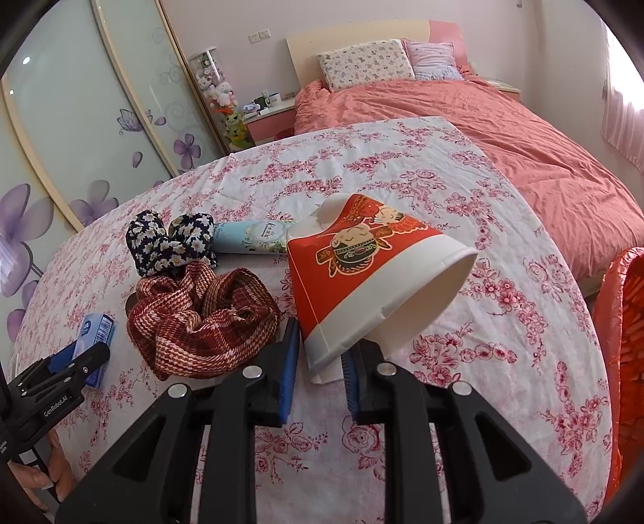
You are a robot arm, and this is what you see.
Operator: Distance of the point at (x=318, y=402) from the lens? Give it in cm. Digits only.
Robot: 10.8
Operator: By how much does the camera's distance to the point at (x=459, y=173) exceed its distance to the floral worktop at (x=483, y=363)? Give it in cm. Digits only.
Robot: 9.6
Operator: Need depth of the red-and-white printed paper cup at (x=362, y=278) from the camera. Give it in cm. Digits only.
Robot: 9.1
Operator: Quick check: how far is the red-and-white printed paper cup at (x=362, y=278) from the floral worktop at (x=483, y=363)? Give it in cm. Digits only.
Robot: 7.9
